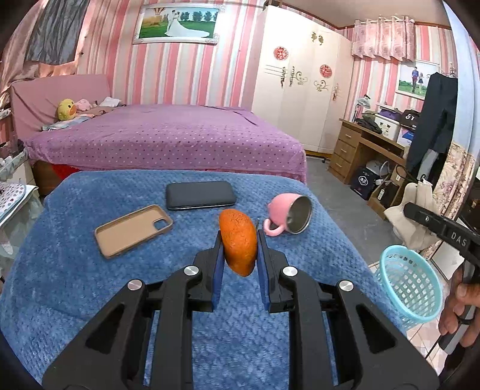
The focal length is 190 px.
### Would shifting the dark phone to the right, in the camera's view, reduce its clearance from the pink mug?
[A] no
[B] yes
B

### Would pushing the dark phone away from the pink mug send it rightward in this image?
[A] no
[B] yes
A

